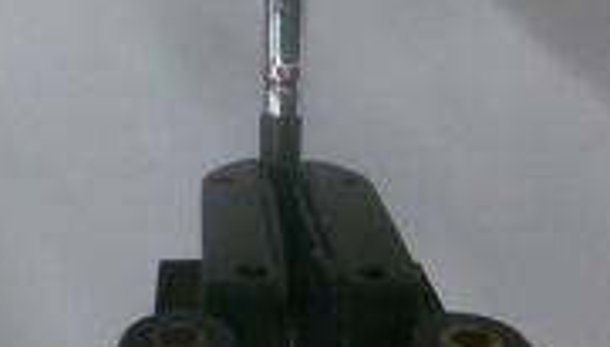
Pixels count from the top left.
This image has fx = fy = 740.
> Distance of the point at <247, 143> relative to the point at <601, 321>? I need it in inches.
3.1 in
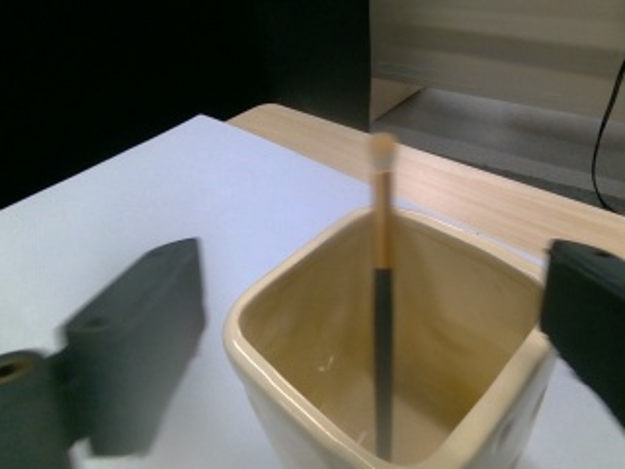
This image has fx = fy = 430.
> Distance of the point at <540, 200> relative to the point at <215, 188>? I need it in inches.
11.3 in
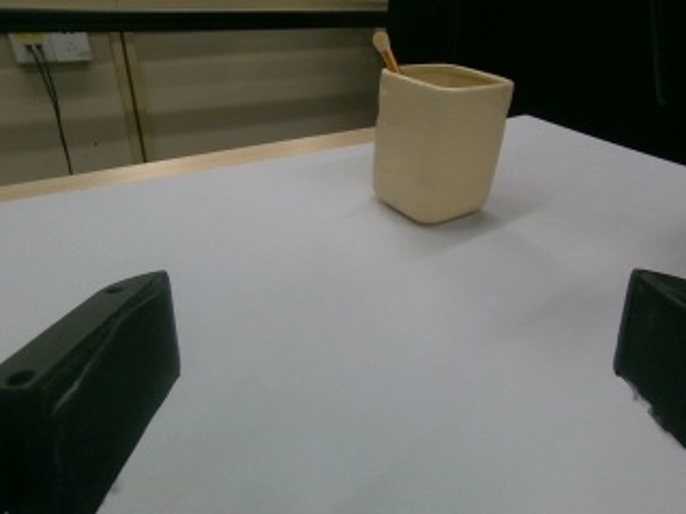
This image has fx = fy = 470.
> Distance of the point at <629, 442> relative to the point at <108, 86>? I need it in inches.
58.5 in
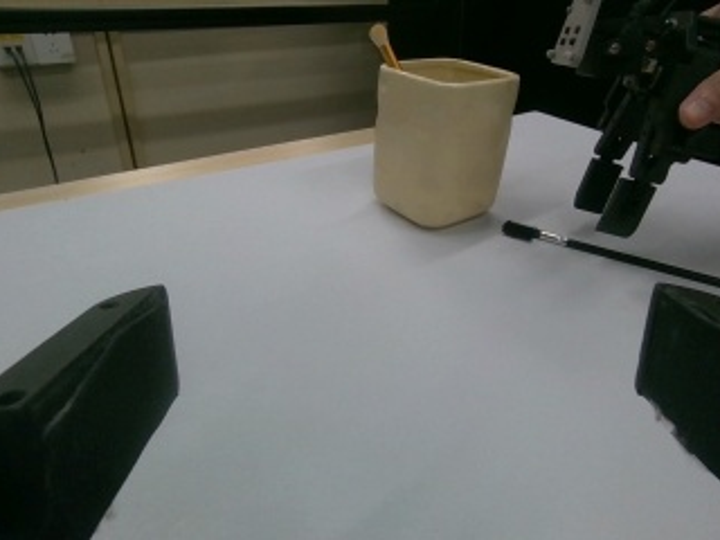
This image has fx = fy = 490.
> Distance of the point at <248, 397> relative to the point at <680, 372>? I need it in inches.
7.4 in
